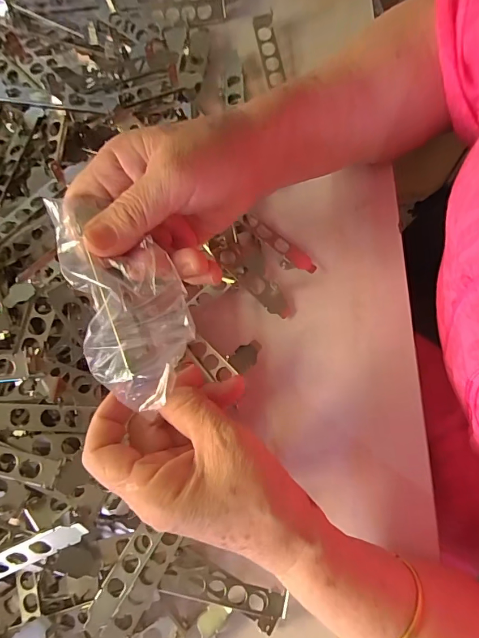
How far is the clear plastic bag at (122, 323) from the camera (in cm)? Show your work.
Endpoints: (64, 201), (119, 401)
Physical span ≈ 11.7 cm
Apparent span = √((119 - 64)² + (401 - 201)²) = 207 px
Focal length ≈ 400 px
Depth = focal length · physical span / apparent span = 400 · 11.7 / 207 = 22.6 cm
